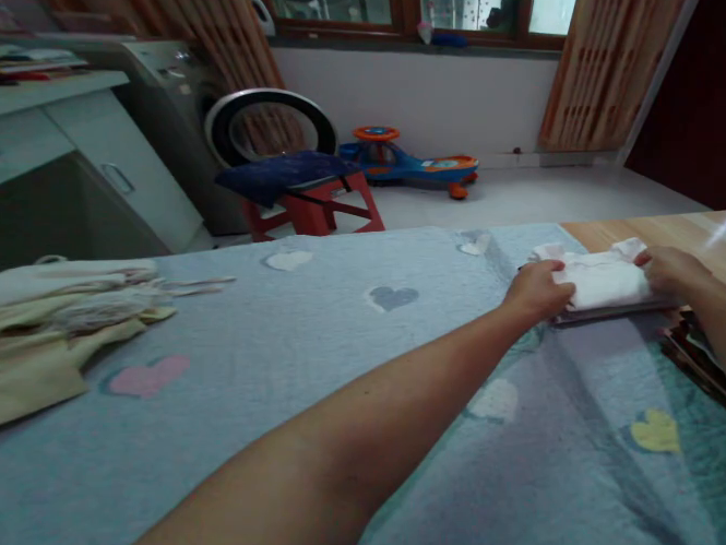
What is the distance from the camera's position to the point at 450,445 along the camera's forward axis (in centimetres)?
34.2

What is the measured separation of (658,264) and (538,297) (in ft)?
0.580

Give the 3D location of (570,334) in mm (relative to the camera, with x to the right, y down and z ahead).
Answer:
(255, 110, 384)

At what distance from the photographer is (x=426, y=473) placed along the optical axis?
32.8 centimetres

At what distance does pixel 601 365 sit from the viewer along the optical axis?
339 mm

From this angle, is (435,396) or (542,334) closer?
(435,396)

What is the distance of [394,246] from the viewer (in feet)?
2.164

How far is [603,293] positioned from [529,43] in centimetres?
217.9

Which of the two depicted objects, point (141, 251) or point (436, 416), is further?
point (141, 251)

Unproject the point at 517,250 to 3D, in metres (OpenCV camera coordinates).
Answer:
(0.259, -0.048, 0.539)

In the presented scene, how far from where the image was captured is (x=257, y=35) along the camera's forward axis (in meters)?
1.522

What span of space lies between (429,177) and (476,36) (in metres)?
1.070

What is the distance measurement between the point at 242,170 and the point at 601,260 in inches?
40.09

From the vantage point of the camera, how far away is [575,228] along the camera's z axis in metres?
0.571

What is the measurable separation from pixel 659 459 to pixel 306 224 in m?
1.082

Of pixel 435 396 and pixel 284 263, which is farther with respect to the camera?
pixel 284 263

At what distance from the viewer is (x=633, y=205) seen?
1482 millimetres

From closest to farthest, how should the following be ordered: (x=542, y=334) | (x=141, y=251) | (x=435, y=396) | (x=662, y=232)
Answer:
(x=435, y=396)
(x=542, y=334)
(x=662, y=232)
(x=141, y=251)

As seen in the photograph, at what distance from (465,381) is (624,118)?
2.617 metres

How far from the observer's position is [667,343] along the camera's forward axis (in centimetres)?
33.4

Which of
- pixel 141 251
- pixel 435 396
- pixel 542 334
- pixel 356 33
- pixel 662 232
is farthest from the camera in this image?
pixel 356 33

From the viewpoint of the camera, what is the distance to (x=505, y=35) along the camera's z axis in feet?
5.244

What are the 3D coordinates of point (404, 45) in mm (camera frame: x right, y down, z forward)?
(186, -1566, 1670)
